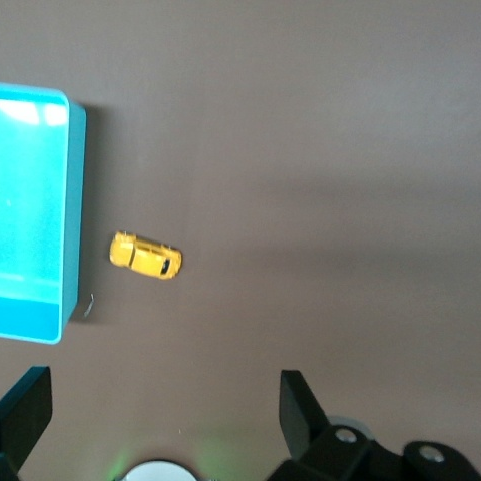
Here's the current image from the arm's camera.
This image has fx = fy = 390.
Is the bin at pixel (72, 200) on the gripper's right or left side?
left
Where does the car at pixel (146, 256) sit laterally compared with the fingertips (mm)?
left: 53 millimeters
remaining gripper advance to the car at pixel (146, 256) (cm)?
approx. 39.2 centimeters
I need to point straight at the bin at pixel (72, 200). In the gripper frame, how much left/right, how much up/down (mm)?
left: 144 millimeters, up: 89 millimeters
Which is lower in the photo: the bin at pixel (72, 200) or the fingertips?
the fingertips
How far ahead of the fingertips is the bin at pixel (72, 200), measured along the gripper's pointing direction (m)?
approx. 0.352 meters
